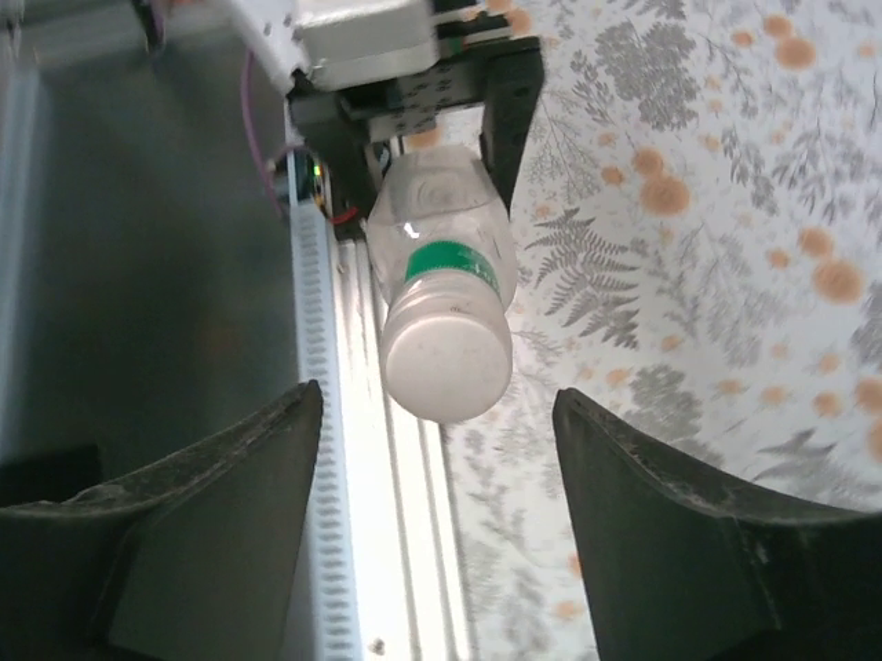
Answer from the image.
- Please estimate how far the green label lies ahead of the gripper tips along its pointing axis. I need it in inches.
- 2.4 in
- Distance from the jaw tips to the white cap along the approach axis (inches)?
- 0.6 in
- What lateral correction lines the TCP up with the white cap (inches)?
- Right by 0.1 in
